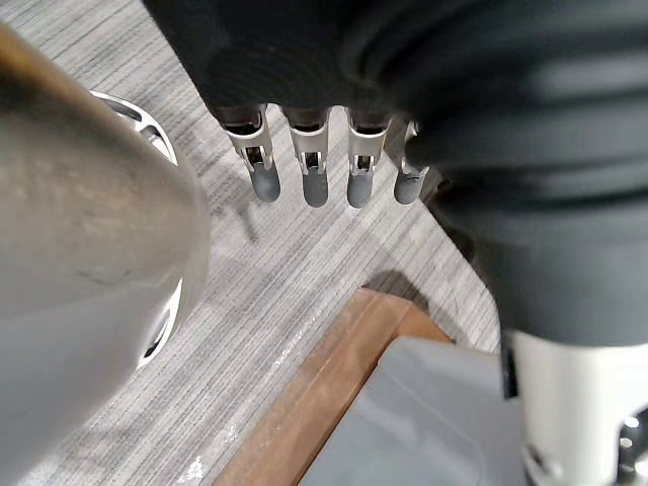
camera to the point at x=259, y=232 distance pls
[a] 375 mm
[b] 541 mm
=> b
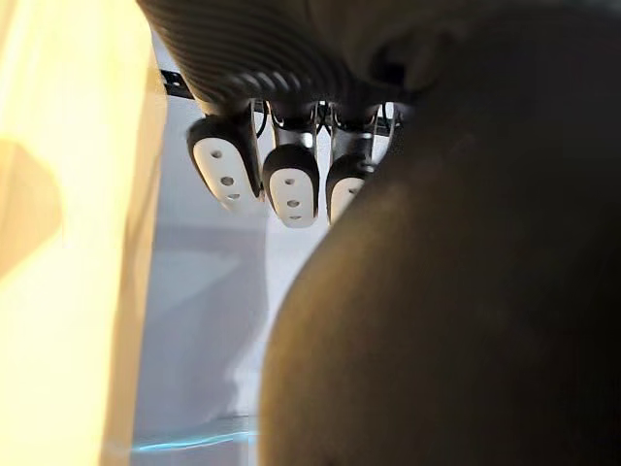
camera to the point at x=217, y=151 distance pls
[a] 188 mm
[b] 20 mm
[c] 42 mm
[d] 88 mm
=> d
